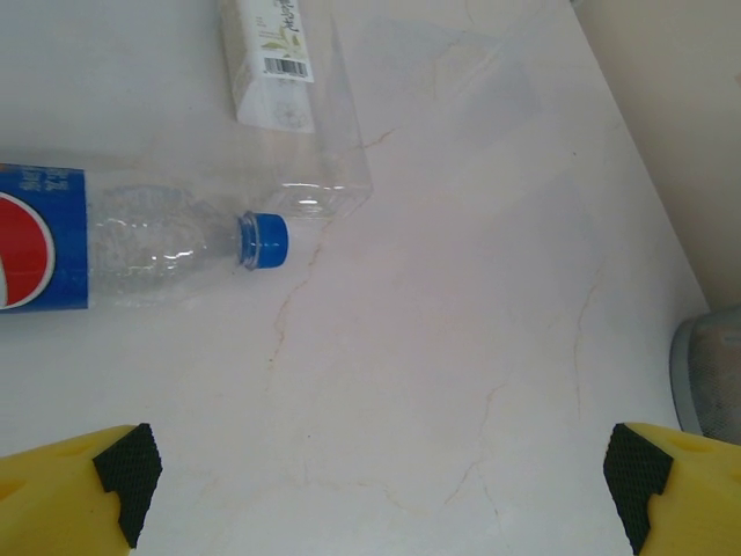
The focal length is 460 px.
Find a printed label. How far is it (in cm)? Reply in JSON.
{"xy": [42, 199], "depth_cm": 17.8}
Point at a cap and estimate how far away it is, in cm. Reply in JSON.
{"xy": [263, 231], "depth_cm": 23.5}
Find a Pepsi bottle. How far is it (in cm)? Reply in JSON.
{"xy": [119, 242], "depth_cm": 19.2}
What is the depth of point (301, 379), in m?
0.27
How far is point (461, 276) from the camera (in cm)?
35.8
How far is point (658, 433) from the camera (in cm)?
8.2
